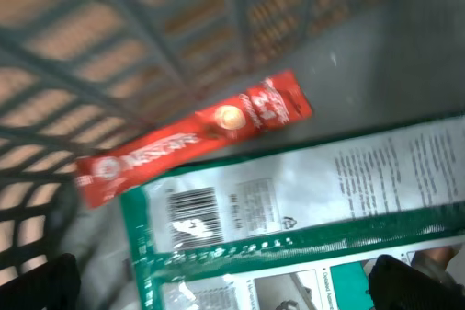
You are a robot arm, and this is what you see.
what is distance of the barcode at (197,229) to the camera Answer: 7.7 inches.
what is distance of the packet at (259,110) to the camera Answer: 7.8 inches.
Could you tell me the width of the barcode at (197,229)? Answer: 1.3 inches.
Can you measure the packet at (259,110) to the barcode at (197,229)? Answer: 3.5 inches.
